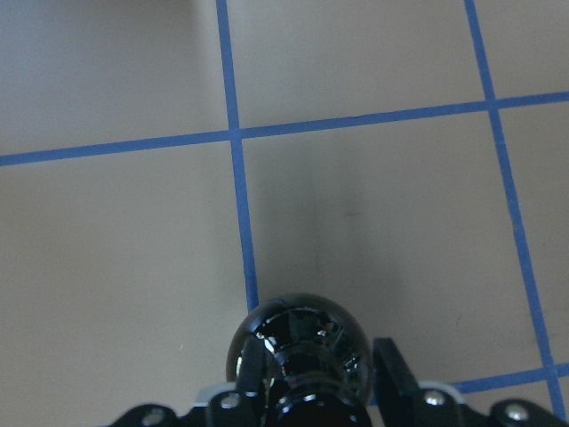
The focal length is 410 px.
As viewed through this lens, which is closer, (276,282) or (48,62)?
(276,282)

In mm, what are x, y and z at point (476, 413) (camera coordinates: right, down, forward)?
(53, 56, 114)

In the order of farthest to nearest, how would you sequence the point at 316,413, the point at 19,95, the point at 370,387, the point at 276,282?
the point at 19,95, the point at 276,282, the point at 370,387, the point at 316,413

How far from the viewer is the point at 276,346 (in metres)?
0.196

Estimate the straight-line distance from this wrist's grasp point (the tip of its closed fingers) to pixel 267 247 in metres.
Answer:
0.205

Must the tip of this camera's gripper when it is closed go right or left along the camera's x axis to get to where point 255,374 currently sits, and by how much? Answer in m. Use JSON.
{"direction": "left", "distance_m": 0.022}

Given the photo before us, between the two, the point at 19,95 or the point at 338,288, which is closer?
the point at 338,288

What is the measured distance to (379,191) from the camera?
14.63 inches

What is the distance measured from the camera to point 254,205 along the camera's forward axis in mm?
367

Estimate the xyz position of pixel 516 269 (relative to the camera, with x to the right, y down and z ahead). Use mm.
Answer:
(201, 50, 362)

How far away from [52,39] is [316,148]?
273 millimetres

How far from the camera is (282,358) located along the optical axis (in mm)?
177

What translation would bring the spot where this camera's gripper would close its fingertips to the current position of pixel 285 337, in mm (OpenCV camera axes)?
(-13, 2, 40)

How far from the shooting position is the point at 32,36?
39.0 cm

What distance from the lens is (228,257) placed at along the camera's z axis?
359mm

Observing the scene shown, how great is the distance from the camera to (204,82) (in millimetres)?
386

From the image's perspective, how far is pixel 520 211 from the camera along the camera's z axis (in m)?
0.371

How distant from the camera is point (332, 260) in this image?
1.184ft

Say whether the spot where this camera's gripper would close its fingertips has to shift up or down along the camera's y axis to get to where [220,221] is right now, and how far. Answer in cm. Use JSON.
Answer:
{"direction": "up", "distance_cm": 5.0}

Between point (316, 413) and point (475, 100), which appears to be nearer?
point (316, 413)

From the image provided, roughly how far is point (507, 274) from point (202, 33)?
14.07 inches

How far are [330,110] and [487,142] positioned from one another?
0.149 m

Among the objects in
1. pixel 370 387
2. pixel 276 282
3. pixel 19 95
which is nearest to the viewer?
pixel 370 387

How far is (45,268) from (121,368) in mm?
109

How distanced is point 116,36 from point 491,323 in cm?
43.1

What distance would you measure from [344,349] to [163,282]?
20.1 cm

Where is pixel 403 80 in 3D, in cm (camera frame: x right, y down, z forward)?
(10.9, -12.5, 39.0)
